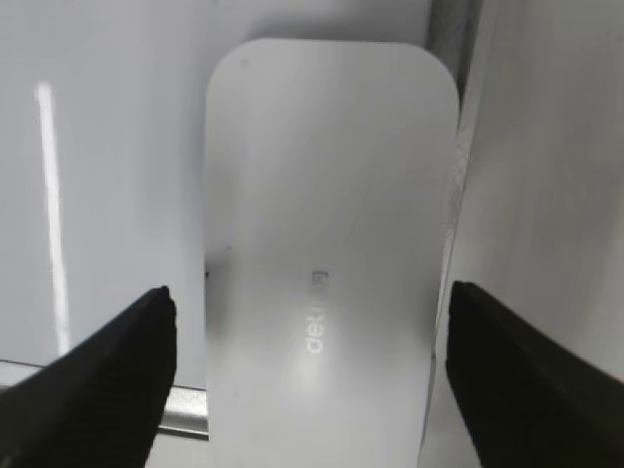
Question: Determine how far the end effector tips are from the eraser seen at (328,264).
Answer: about 0.014 metres

